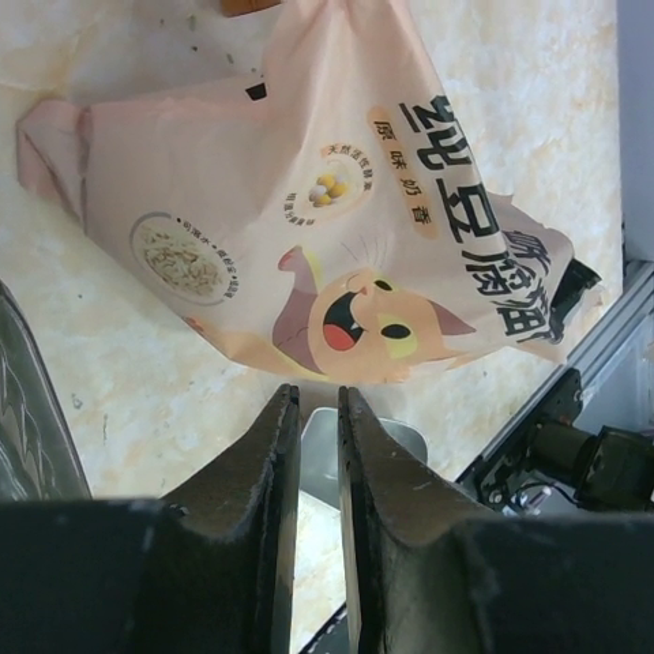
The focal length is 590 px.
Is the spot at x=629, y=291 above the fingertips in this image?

Yes.

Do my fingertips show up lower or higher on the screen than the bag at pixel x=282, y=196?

The fingertips are lower in the picture.

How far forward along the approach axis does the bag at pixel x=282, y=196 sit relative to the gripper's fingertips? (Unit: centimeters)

About 9 centimeters, forward only.

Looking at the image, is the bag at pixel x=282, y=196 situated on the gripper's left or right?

Pretty sure it's left.

